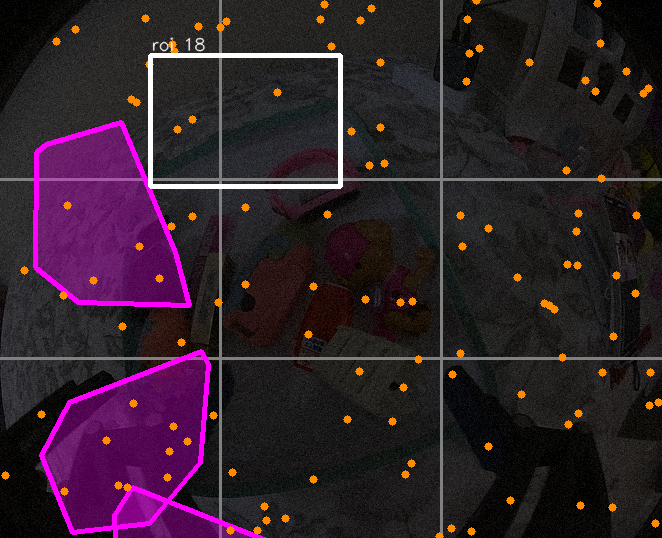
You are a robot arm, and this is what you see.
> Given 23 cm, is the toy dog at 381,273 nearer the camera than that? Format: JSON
{"result": true}
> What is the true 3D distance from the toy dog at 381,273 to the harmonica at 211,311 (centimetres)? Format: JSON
{"result_cm": 10.8}
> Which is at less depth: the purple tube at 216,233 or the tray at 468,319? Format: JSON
{"result": "tray"}
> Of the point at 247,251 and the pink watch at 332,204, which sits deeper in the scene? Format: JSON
{"result": "point at 247,251"}
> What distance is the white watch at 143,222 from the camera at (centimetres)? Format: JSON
{"result_cm": 16.5}
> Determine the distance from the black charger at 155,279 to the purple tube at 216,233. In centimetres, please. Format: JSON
{"result_cm": 6.0}
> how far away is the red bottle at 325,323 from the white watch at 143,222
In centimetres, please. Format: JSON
{"result_cm": 17.6}
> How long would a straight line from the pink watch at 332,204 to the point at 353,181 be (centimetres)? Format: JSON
{"result_cm": 2.0}
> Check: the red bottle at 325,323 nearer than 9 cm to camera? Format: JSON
{"result": false}
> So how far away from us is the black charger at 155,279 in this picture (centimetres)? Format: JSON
{"result_cm": 15.3}
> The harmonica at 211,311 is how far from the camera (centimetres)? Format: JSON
{"result_cm": 15.0}
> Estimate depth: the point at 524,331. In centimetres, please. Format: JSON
{"result_cm": 15.1}
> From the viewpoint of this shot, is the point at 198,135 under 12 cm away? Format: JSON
{"result": false}
